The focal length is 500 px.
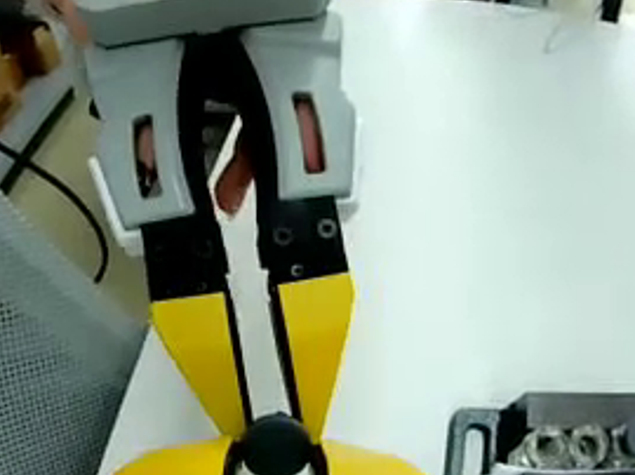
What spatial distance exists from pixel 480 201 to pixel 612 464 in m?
0.213

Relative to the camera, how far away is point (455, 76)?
45.5 centimetres

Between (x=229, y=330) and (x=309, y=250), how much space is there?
0.031m

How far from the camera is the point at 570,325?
0.287 meters

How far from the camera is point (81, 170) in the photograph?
4.876 feet

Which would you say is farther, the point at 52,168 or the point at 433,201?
the point at 52,168

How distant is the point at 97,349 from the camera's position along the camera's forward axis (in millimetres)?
283

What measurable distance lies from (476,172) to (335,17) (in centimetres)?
25.0

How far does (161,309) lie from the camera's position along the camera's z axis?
0.126 meters

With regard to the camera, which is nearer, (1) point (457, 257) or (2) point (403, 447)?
(2) point (403, 447)

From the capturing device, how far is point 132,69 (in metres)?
0.139

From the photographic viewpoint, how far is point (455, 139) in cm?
39.6

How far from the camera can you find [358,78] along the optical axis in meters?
0.455

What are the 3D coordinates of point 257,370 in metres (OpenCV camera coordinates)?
(-0.033, 0.077, 0.279)

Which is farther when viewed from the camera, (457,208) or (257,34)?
(457,208)

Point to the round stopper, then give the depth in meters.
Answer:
(273, 445), 0.122 meters

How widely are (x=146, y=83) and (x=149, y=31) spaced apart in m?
0.016

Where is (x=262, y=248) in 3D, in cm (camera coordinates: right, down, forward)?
(-1.5, 0.3, 13.7)
